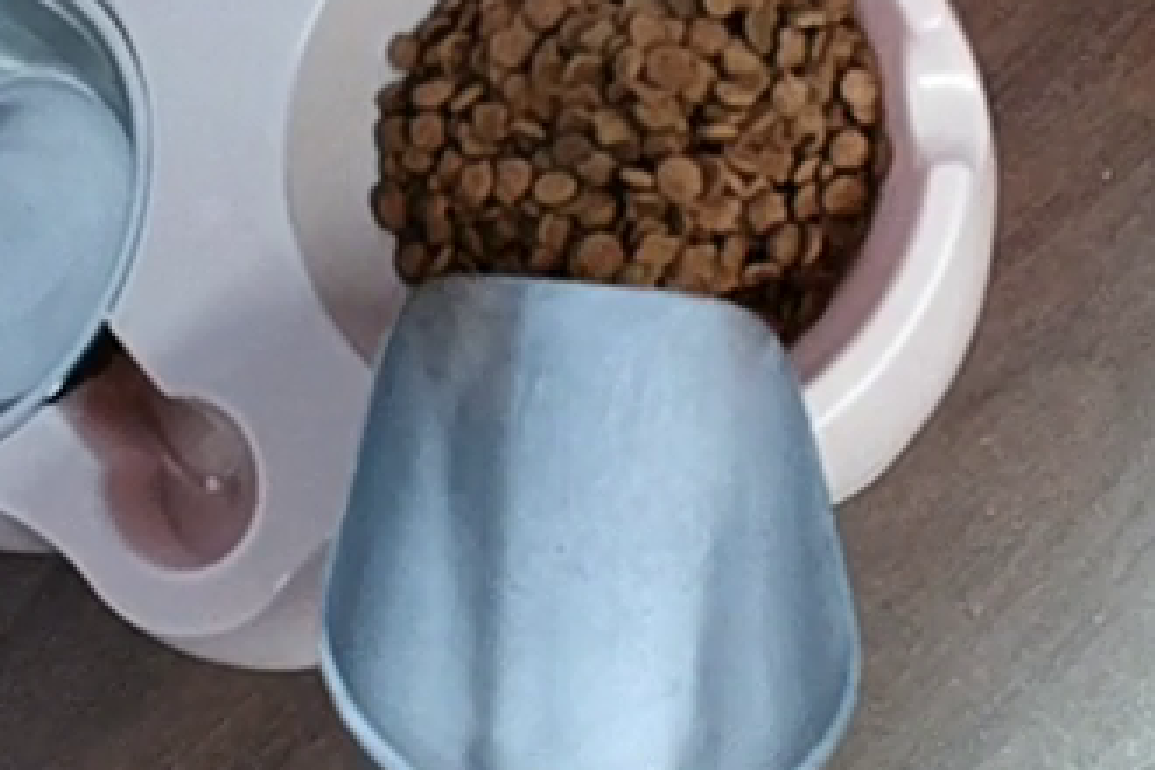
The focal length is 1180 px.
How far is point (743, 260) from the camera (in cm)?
22.7
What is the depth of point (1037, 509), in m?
0.236
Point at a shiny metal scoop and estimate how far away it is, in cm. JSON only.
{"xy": [589, 575], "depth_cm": 11.3}
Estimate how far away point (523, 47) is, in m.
0.229
